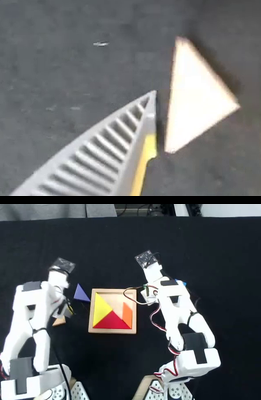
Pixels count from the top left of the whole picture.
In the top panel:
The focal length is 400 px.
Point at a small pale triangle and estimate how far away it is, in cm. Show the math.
Pixel: (193, 102)
Endpoints: (170, 94), (237, 101)
Size in the image = sqrt((237 - 170)^2 + (101 - 94)^2) = 67 px
True size ≈ 2.7 cm
Depth = focal length * true size / size in the image = 400 * 2.7 / 67 = 16.1 cm
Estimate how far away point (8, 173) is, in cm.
17.9
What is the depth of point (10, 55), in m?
0.162
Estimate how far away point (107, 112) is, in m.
0.166
